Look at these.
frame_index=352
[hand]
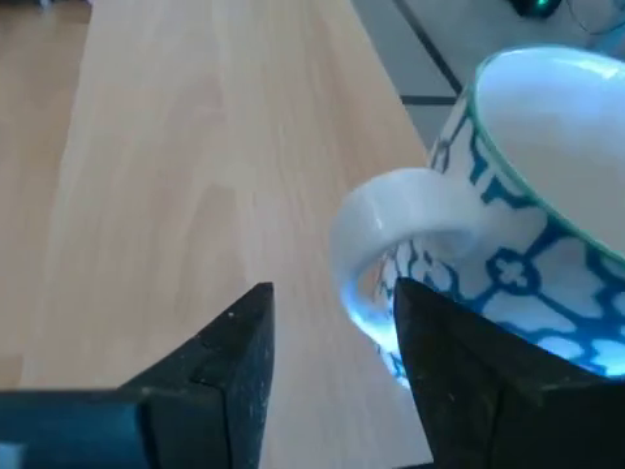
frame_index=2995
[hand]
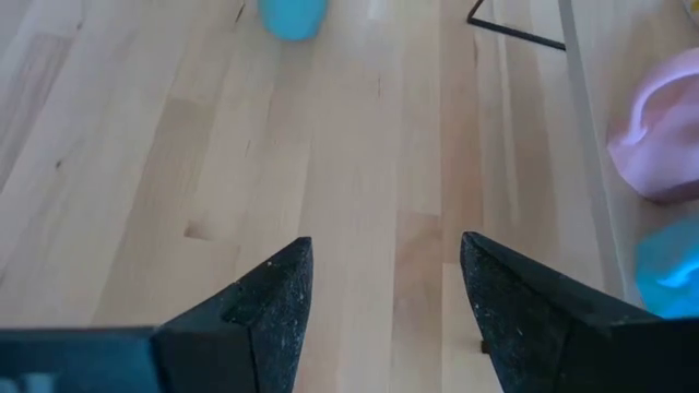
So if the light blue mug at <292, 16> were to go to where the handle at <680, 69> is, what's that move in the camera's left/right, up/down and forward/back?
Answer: 0.213 m right; 0.124 m down; 0.196 m back.
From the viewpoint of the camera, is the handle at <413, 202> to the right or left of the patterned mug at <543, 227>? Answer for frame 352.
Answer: Left.
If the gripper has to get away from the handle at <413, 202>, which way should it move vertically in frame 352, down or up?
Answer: Down.
